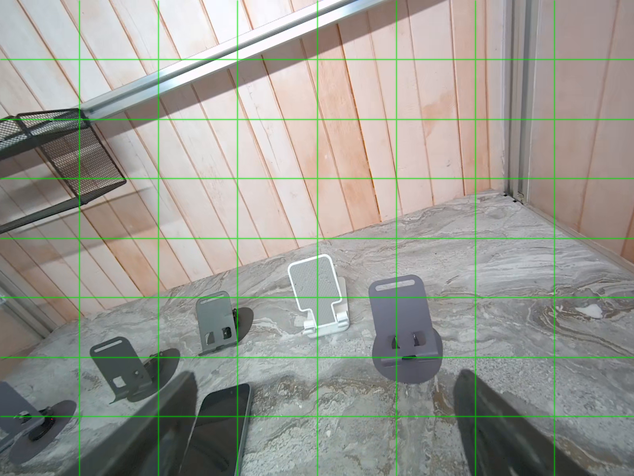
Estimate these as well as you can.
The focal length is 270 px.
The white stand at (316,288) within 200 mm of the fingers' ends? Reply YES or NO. NO
